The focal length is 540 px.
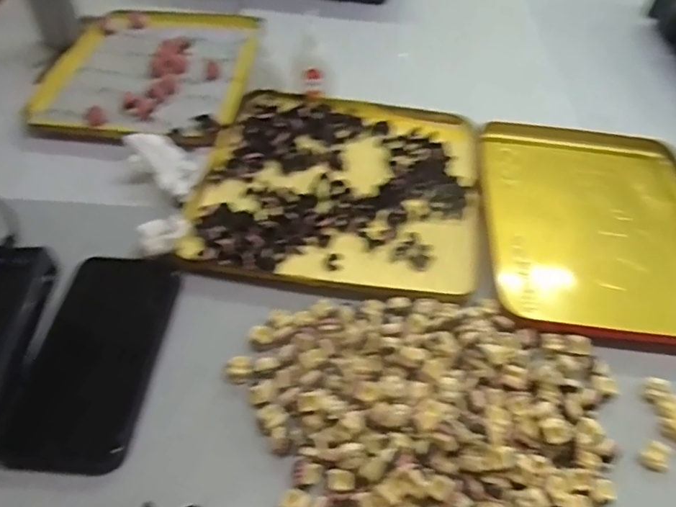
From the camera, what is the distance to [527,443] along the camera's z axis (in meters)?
0.328

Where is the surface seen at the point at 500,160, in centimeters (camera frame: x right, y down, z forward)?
(15.8, -9.0, 52.0)

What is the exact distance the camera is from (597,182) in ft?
1.677

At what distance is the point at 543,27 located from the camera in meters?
0.768

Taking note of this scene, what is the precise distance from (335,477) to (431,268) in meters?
0.183

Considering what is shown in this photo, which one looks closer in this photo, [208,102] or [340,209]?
[340,209]

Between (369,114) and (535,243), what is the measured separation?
215 millimetres

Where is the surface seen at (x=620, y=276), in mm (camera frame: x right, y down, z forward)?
(237, 20, 447)

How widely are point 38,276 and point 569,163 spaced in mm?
471

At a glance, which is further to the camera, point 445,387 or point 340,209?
point 340,209

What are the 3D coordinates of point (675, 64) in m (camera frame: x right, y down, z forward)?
(0.441, -0.246, 0.693)

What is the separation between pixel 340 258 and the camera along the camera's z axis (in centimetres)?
43.2

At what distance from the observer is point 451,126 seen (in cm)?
54.8

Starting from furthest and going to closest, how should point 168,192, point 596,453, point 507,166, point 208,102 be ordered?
1. point 208,102
2. point 507,166
3. point 168,192
4. point 596,453

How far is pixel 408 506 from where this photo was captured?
0.293 metres

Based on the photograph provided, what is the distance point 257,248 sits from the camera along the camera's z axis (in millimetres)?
421

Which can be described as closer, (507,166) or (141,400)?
(141,400)

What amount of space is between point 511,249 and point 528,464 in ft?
0.638

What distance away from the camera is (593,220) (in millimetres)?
490

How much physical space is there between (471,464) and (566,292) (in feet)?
0.622

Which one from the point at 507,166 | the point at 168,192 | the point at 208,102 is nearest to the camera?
the point at 168,192

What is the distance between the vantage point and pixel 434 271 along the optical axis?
0.426 m

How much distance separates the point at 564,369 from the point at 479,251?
115 millimetres
